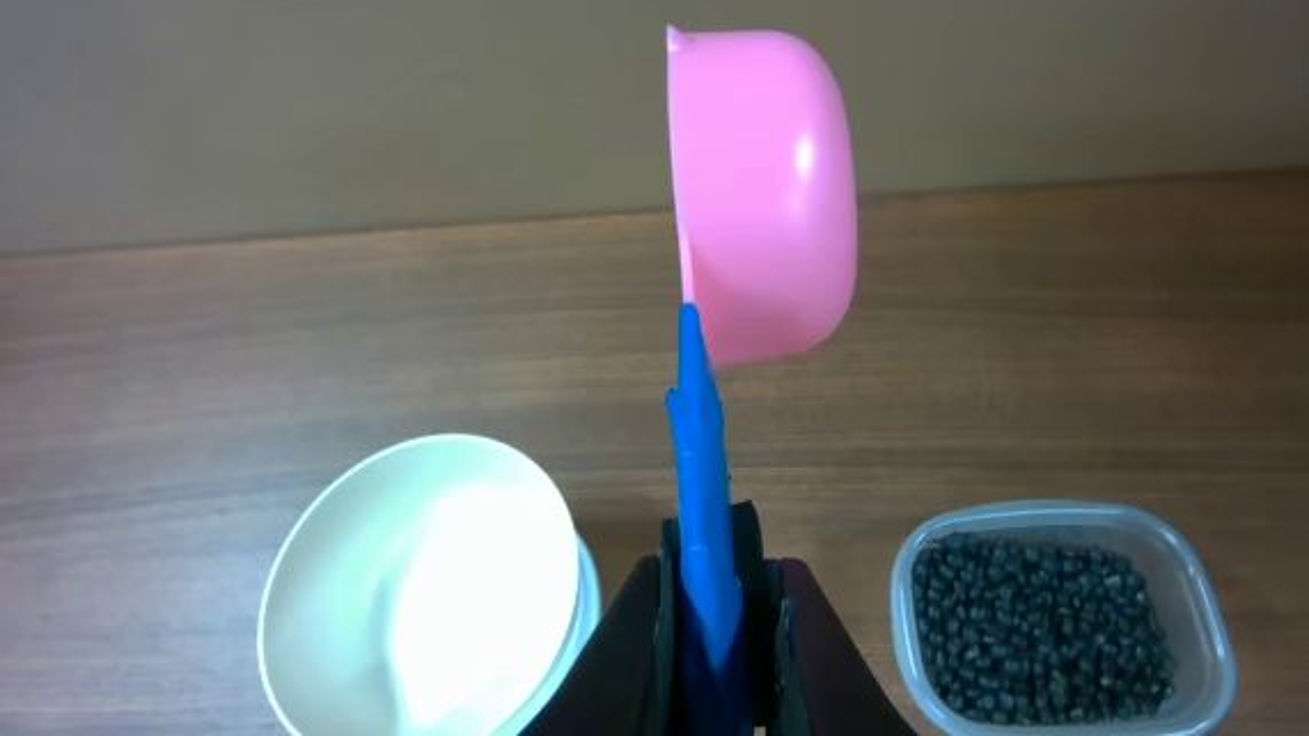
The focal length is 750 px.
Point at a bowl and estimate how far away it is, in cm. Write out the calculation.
Position in the image: (1117, 528)
Opposite edges: (892, 617), (1220, 617)
Size in pixels = 1220 - 892 = 328 px
True size ≈ 16.3 cm
Distance from the camera = focal length * true size / size in pixels = 750 * 16.3 / 328 = 37.3 cm
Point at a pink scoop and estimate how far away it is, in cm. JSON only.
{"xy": [737, 186], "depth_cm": 11.6}
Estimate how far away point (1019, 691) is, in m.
0.371
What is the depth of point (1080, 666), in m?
0.390
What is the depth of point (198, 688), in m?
0.462
